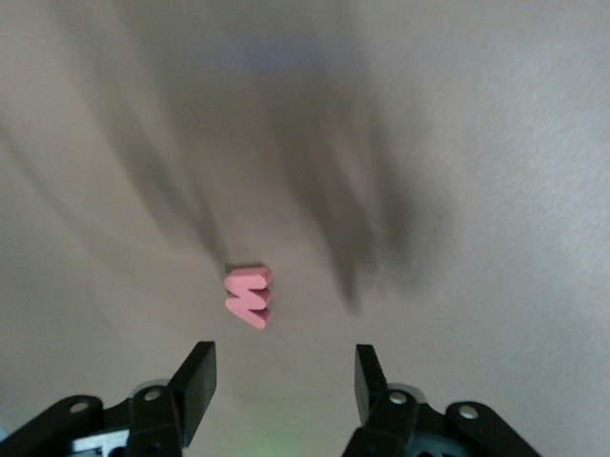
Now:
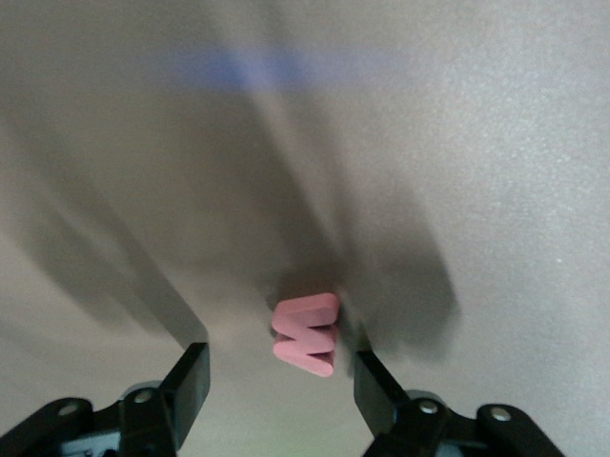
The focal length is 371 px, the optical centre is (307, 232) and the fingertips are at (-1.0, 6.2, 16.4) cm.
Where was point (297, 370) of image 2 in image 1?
[240, 320]
